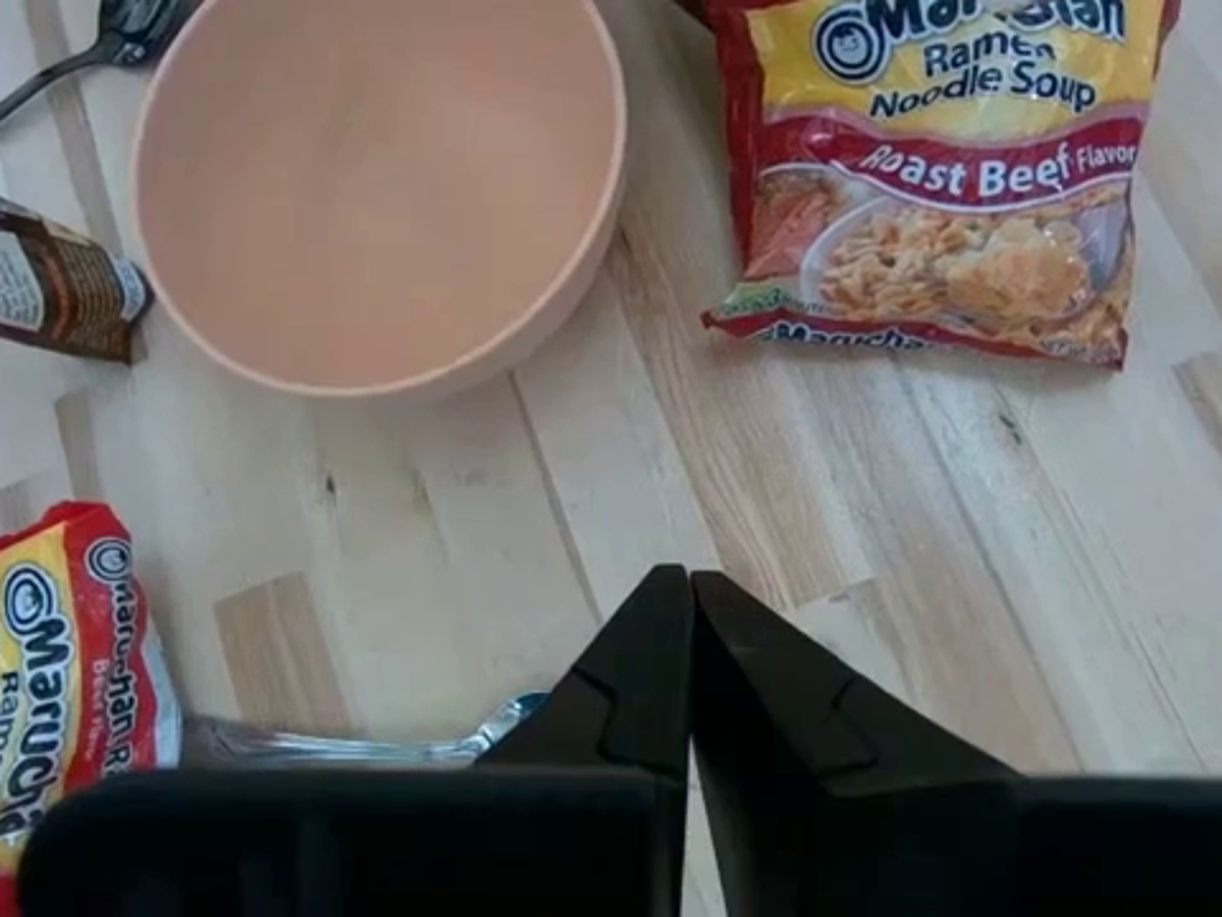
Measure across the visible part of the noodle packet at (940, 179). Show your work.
True size ≈ 11.5 cm
Endpoints: (731, 176), (1131, 183)
Size in the image = √((1131 − 731)² + (183 − 176)²) = 400 px
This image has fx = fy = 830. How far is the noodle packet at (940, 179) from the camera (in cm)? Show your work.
Depth = focal length × true size / size in the image = 830 × 11.5 / 400 = 23.9 cm
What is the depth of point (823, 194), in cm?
24.0
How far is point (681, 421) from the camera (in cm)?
28.2
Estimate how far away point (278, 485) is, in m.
0.302
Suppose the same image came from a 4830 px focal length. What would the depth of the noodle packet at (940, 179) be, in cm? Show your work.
Depth = focal length × true size / size in the image = 4830 × 11.5 / 400 = 138.9 cm
